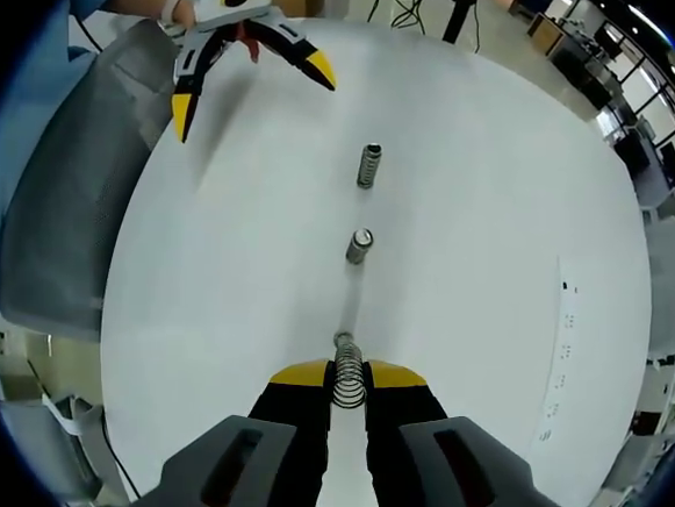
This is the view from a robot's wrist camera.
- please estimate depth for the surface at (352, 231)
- ~22.4 centimetres.
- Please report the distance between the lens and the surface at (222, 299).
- ~20.4 centimetres.
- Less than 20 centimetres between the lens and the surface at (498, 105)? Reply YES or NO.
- NO.
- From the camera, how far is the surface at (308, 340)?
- ~19.9 centimetres.
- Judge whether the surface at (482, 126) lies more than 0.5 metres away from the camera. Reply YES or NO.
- NO.
